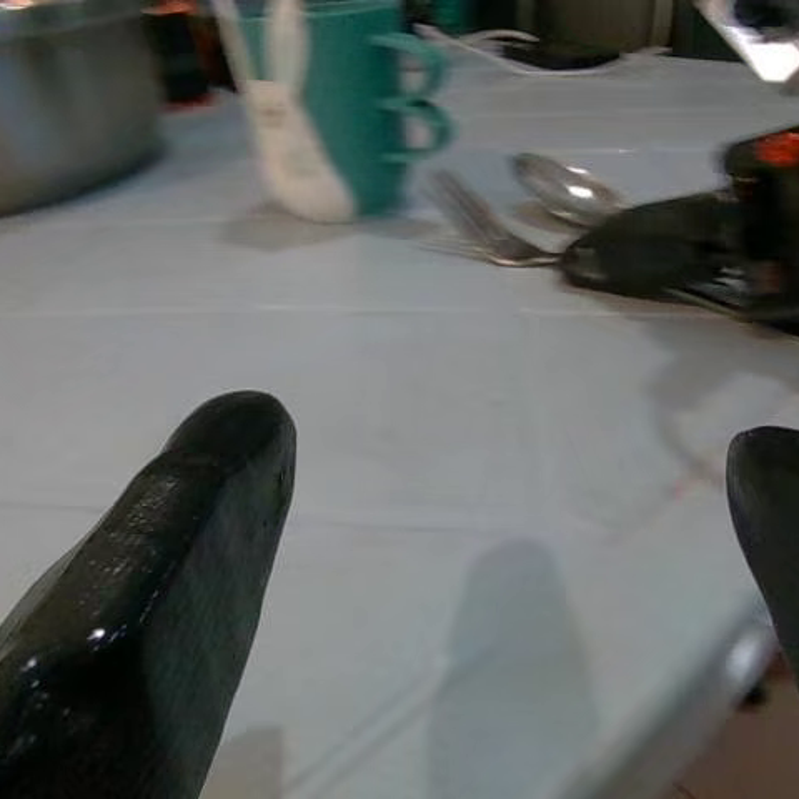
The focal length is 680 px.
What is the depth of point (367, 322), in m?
0.260
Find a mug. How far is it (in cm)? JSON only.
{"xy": [328, 87], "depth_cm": 29.4}
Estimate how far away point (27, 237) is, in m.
0.375
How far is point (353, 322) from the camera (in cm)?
26.0
